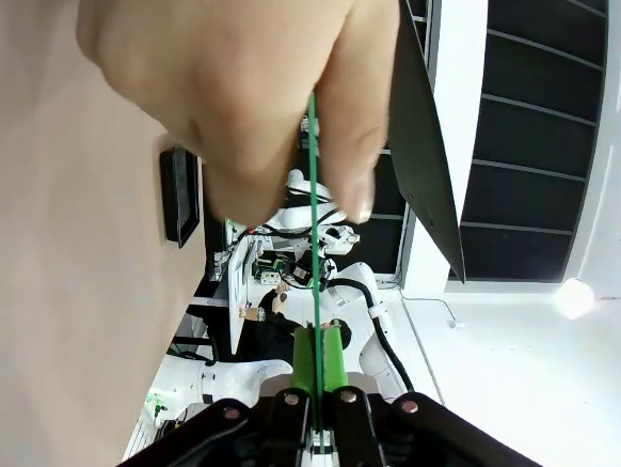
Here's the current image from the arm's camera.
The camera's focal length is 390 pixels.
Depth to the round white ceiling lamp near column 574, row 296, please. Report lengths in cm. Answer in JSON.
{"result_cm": 263.9}

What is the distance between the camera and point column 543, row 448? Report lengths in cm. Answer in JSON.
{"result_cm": 280.5}

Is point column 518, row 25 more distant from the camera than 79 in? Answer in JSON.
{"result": true}

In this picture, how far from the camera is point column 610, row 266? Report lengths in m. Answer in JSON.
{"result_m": 4.328}

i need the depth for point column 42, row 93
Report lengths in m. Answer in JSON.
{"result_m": 0.278}

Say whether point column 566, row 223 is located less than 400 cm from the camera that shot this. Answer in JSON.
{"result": false}

